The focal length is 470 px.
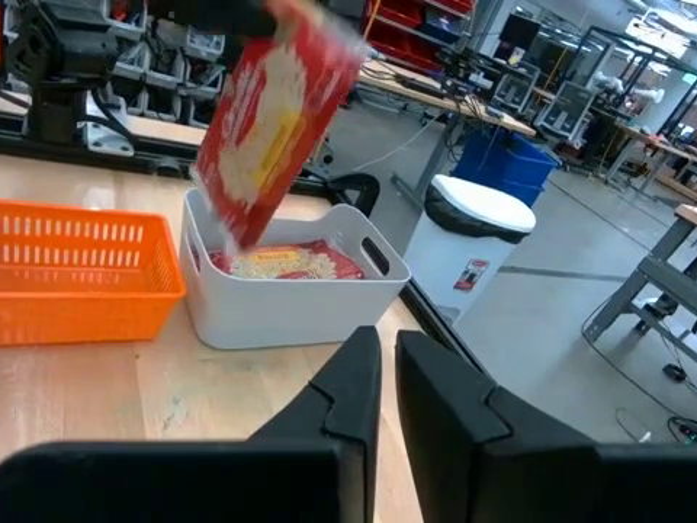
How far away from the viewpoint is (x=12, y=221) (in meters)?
0.35

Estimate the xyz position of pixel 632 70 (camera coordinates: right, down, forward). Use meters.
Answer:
(2.946, -1.981, 4.884)

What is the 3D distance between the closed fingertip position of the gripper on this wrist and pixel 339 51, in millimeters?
216

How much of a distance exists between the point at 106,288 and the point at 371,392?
0.38 metres

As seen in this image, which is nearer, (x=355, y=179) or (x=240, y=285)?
(x=240, y=285)

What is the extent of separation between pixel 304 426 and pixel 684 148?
5.81 metres

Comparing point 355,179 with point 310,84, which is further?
point 355,179

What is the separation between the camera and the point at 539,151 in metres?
3.11

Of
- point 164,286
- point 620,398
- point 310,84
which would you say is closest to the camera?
point 310,84

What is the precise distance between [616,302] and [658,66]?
3701 millimetres

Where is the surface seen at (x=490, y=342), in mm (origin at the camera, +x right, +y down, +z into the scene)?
(647, 369, 2152)

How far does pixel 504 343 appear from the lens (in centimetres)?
219.8

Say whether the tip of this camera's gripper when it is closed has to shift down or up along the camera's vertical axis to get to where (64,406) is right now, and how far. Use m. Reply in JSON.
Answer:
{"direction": "down", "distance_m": 0.073}

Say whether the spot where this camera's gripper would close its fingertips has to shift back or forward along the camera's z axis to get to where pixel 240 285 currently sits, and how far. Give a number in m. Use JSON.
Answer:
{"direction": "forward", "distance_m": 0.236}

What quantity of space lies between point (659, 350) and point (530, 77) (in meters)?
3.24

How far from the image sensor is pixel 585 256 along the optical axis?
360.7cm

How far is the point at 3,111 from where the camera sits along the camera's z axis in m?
0.53

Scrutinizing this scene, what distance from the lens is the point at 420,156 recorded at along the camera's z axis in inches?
160.91

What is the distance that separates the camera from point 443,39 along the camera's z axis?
432.5cm

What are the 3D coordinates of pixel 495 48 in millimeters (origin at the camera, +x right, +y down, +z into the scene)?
(1500, -2167, 4788)

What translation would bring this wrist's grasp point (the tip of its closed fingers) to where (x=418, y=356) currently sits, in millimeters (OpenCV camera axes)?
(5, -1, -22)

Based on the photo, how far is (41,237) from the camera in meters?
0.37

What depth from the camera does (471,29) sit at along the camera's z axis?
14.946 feet

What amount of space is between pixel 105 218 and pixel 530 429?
40.3 cm

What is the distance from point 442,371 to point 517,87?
18.267 ft

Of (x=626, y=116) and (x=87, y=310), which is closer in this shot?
(x=87, y=310)

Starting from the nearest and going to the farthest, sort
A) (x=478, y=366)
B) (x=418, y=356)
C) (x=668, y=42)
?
1. (x=418, y=356)
2. (x=478, y=366)
3. (x=668, y=42)
